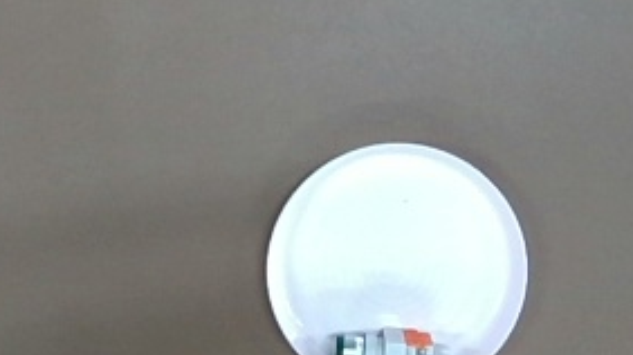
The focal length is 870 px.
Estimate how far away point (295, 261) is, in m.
0.64
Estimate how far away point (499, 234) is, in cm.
62.2
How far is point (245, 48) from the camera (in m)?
0.63
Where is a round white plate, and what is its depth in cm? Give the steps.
Location: (398, 234)
Opposite edges: (268, 270), (526, 270)
Size in pixels = 526 - 268 = 258 px
Real size ~ 18.5 cm
Depth = focal length * real size / size in pixels = 870 * 18.5 / 258 = 62.4 cm
